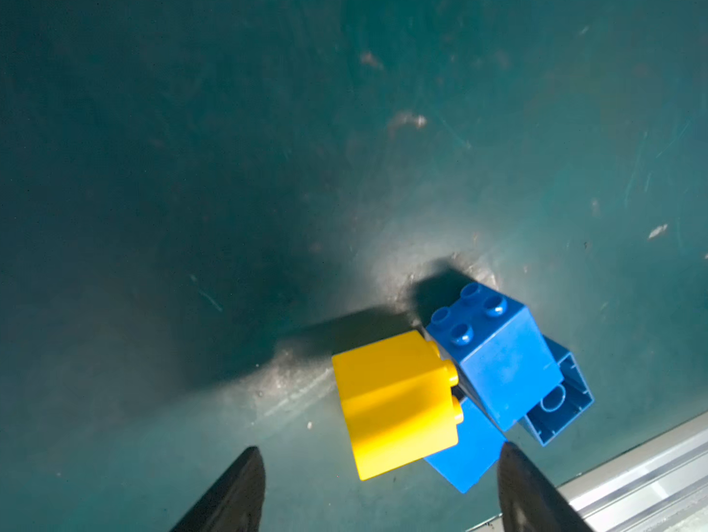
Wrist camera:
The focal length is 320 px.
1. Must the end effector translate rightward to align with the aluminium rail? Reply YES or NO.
YES
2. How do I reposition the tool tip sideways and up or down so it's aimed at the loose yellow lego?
right 0.6 cm / up 0.0 cm
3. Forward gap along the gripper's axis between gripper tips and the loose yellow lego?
1.7 cm
